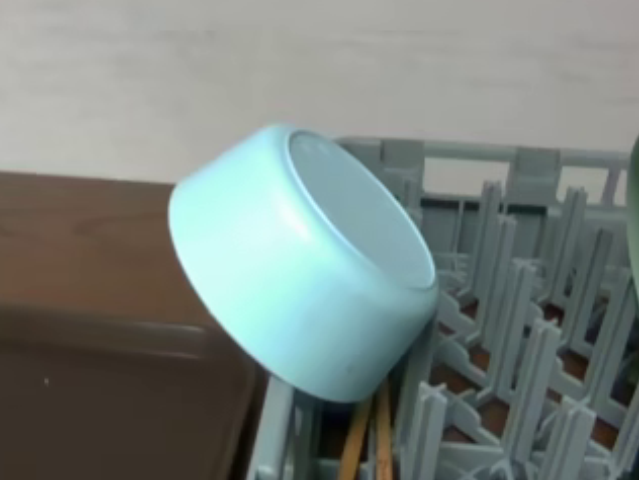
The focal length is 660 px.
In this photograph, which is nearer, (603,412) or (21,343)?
(603,412)

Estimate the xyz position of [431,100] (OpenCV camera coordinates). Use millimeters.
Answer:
(95, -119, 571)

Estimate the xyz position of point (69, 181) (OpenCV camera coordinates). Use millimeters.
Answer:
(-241, -56, 625)

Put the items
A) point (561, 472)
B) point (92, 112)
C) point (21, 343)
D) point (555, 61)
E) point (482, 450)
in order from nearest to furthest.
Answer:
1. point (561, 472)
2. point (482, 450)
3. point (21, 343)
4. point (555, 61)
5. point (92, 112)

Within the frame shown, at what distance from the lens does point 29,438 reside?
0.32 m

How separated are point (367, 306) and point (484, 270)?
0.803ft

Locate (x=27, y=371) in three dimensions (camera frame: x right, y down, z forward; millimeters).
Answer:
(-170, 77, 371)

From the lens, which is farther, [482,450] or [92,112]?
[92,112]

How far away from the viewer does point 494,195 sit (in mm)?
446

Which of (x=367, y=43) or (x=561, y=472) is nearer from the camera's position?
(x=561, y=472)

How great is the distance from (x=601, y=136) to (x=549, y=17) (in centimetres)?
11.2

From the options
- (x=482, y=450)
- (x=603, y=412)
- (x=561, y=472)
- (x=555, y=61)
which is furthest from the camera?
(x=555, y=61)

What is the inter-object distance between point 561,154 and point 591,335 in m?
0.12

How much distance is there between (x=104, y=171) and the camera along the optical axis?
0.63 metres

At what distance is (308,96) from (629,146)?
0.28 metres

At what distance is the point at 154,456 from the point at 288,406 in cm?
13.8

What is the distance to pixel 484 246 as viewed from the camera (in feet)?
1.48

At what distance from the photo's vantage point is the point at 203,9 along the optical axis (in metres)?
0.56

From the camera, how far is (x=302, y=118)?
59.0 cm

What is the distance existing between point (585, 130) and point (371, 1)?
0.21 m

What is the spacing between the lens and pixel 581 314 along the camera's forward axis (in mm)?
416

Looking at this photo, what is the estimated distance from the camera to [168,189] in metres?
0.62

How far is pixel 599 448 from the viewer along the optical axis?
32.5 centimetres
